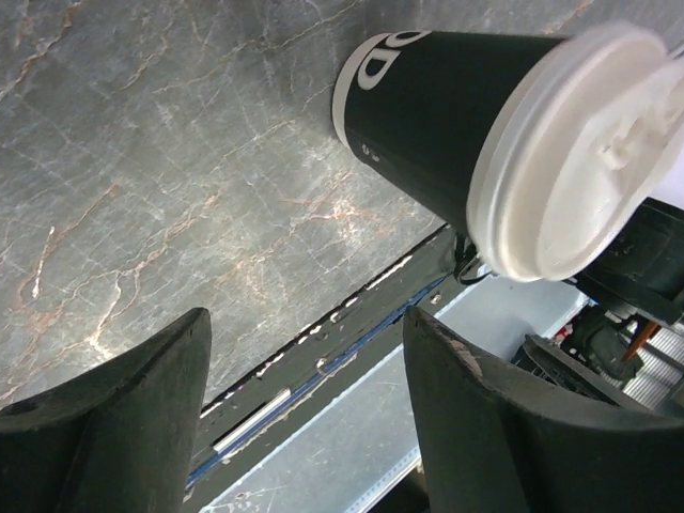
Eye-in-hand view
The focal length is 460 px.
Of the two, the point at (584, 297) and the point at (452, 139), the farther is the point at (584, 297).
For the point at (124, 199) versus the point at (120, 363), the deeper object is the point at (124, 199).
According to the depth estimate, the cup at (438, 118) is 16.5 cm from the camera.
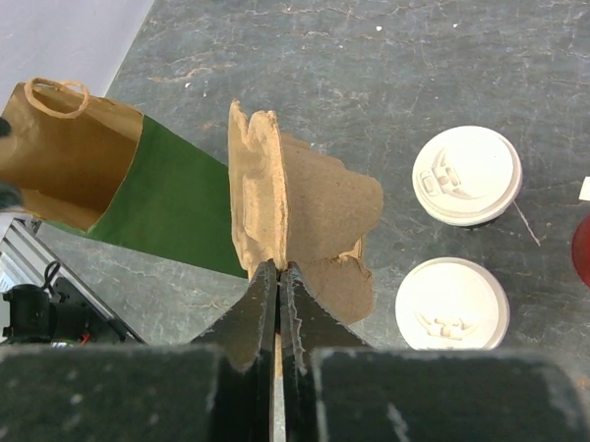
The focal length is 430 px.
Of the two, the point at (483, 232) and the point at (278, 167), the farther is the point at (483, 232).
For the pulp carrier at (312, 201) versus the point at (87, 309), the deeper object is the point at (87, 309).
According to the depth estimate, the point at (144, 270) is 66.4 cm from the camera.
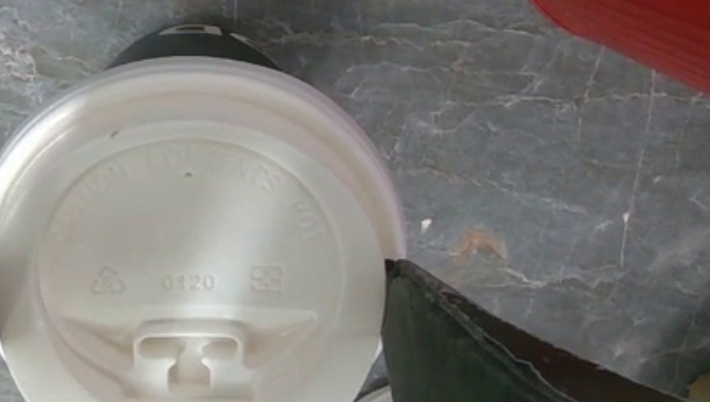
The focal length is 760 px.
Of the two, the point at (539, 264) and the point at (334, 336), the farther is the point at (539, 264).
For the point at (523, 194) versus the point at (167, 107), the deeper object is the point at (523, 194).
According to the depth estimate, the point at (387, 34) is 25.2 cm from the camera.
